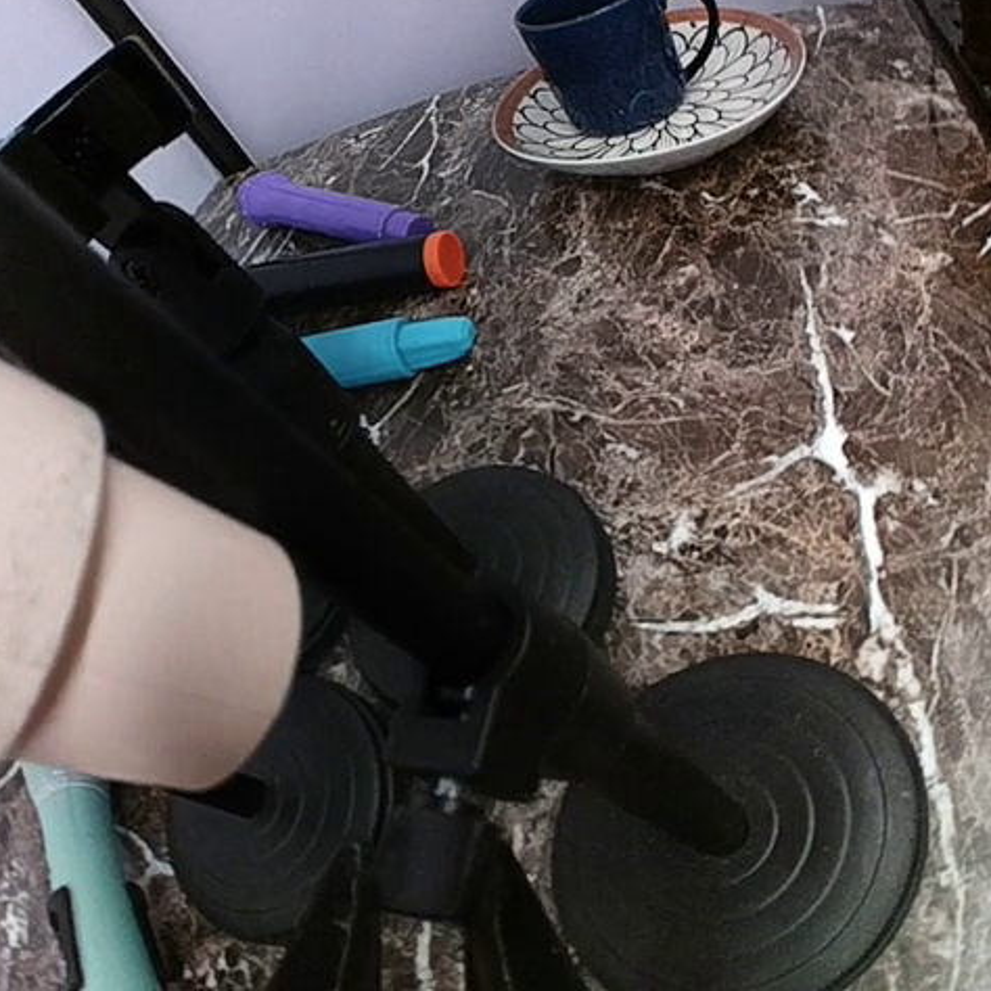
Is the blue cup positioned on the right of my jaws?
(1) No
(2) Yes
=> (2)
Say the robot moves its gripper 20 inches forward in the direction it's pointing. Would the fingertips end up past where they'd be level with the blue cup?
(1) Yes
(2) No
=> (1)
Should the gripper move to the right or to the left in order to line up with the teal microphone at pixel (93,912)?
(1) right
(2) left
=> (2)
